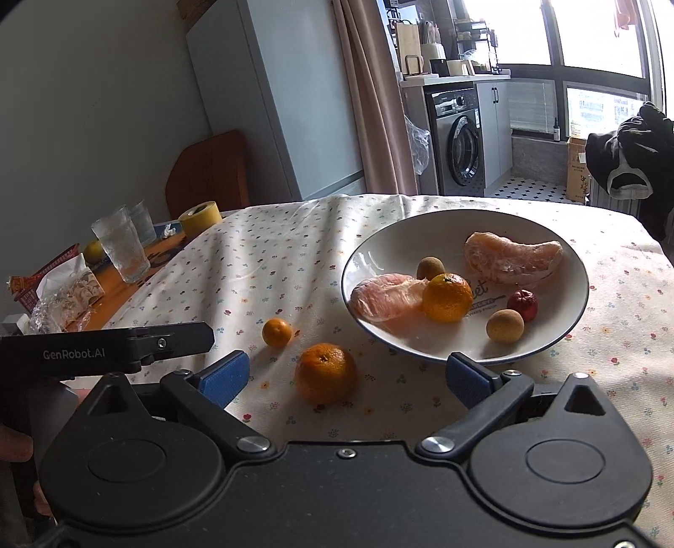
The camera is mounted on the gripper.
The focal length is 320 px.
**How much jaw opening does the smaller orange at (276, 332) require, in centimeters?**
2.5 centimeters

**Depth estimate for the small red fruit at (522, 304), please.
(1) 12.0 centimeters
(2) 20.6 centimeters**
2

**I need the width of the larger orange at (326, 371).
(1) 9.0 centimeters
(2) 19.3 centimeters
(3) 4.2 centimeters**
3

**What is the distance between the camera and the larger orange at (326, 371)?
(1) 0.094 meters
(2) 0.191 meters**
2

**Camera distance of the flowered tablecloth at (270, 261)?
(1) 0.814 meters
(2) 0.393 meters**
2

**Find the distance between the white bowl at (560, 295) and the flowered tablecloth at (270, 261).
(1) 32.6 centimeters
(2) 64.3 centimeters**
1

